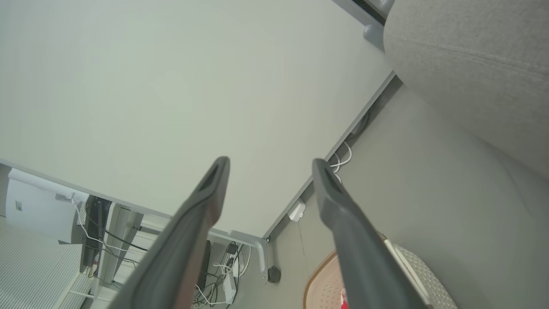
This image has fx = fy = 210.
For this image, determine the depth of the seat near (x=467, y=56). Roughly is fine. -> 8 in.
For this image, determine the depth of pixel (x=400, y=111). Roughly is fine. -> 27 in.
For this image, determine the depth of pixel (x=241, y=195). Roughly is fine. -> 35 in.
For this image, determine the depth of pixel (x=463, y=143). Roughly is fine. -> 19 in.
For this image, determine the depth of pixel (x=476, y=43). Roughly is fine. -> 7 in.
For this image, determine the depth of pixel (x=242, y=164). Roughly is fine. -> 31 in.
